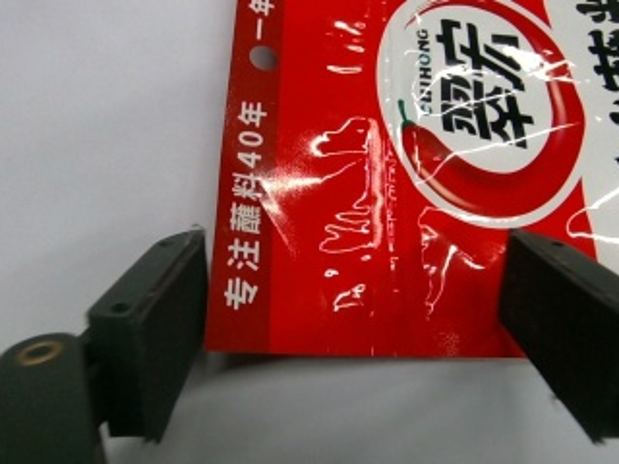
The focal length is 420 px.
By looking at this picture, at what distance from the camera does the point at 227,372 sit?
3.96 inches

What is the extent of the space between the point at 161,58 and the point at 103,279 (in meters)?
0.07

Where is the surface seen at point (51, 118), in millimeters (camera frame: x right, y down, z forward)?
(-77, -34, 125)

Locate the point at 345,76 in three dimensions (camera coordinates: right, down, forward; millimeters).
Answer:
(10, -45, 123)

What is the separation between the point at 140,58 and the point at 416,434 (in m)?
0.14

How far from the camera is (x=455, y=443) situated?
0.320ft

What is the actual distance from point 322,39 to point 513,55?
0.06 m

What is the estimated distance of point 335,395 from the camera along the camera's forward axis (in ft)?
0.33

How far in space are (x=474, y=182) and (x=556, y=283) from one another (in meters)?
0.05

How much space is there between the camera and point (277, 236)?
10.3cm

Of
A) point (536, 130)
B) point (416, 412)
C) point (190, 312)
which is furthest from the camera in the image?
point (536, 130)

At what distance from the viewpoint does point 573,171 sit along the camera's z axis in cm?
11.9

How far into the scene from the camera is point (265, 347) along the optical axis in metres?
0.10

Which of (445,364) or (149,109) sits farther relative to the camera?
(149,109)

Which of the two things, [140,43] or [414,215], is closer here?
[414,215]

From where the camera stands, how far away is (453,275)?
0.11m

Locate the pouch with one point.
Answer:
[440,194]

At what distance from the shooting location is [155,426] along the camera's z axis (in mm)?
66
